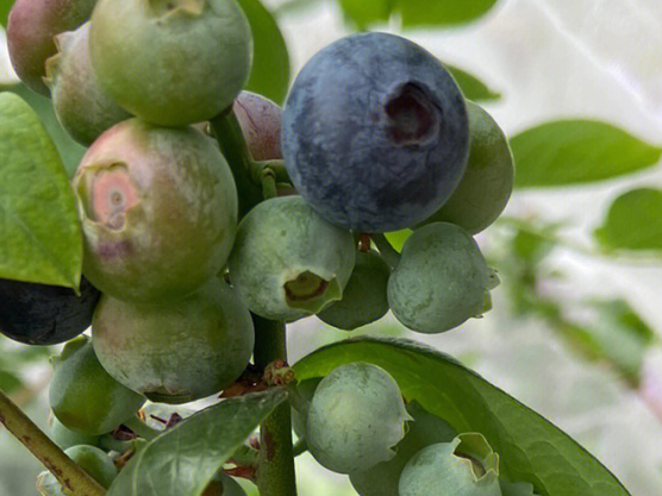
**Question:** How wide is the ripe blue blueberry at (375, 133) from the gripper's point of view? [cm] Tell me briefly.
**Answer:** About 1.7 centimeters across.

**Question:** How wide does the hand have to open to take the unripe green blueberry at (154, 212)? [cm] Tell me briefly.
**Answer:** 1.5 centimeters, roughly.

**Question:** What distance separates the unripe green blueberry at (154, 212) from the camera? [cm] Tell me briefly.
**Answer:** Approximately 14.8 centimeters.

